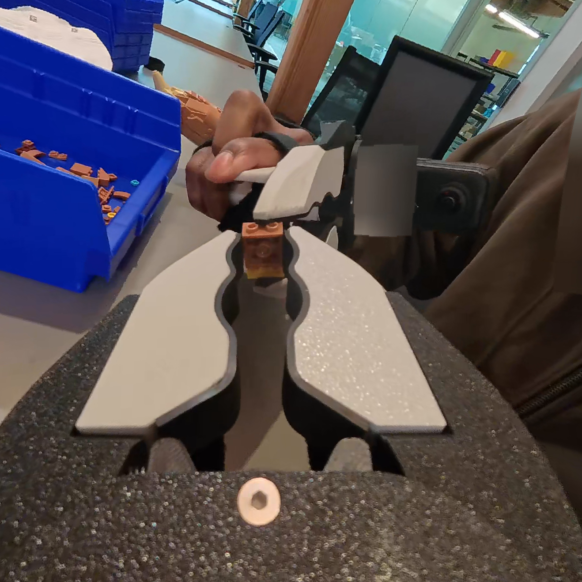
camera to point (x=25, y=331) distance pls
A) 12.8 cm
B) 21.7 cm
C) 36.6 cm
D) 7.6 cm
B) 21.7 cm
How far would I have to move to get from point (x=152, y=54) to point (x=494, y=333) in a straight line?
A) 128.2 cm
B) 264.0 cm
C) 62.2 cm
A) 128.2 cm
How distant is point (x=25, y=331) from point (x=276, y=266)?
A) 18.2 cm
B) 38.1 cm
A) 18.2 cm
Please determine how far apart point (x=439, y=201) and point (x=537, y=154) are.
A) 16.1 cm
B) 1.5 cm
C) 7.4 cm
D) 3.4 cm
A) 16.1 cm
What is the depth value of point (x=439, y=201)?
A) 37.9 cm
B) 23.4 cm
B) 23.4 cm
